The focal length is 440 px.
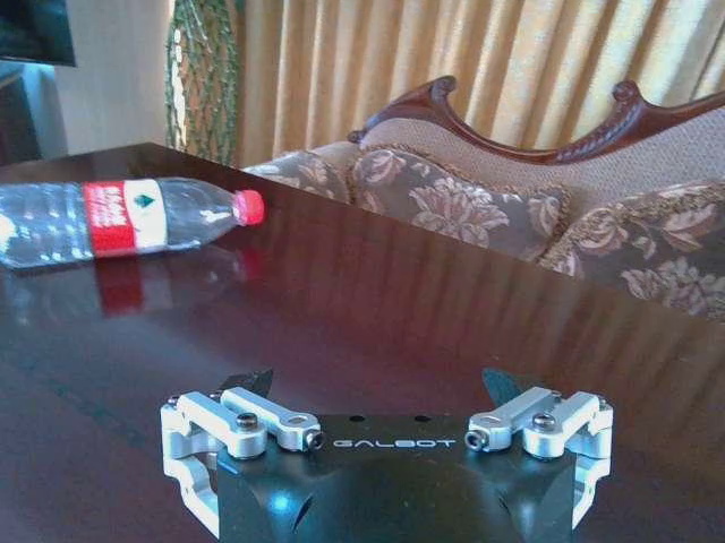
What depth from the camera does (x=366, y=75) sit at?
223.7cm

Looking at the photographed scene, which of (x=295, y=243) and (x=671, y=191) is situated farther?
(x=671, y=191)

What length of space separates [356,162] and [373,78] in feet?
3.055

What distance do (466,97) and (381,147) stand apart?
794 mm

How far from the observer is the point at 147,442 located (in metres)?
0.229

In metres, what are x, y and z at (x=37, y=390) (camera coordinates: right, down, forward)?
(-0.181, 0.066, 0.249)

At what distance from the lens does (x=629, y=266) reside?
46.66 inches

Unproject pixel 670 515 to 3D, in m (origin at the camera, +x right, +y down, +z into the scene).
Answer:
(0.164, 0.127, 0.231)

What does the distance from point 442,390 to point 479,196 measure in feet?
3.956

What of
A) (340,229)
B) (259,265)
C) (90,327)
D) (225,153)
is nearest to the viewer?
(90,327)

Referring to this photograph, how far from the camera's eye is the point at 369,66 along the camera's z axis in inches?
86.87

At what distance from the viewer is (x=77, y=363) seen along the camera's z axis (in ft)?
0.886

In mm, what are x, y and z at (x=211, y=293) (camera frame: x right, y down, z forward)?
(-116, 15, 351)

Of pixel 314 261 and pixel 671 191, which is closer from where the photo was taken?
pixel 314 261

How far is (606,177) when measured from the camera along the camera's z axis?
1.382m

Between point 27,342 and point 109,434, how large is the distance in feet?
0.336

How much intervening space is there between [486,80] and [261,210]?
1.875 metres

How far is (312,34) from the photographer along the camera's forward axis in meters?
2.252

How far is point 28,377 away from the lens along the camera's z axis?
256 millimetres

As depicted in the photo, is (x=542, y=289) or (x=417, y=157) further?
(x=417, y=157)

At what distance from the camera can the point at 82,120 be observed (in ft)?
7.391

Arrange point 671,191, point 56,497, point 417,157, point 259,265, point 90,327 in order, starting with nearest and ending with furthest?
point 56,497 → point 90,327 → point 259,265 → point 671,191 → point 417,157

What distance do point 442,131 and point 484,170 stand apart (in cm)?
21.1
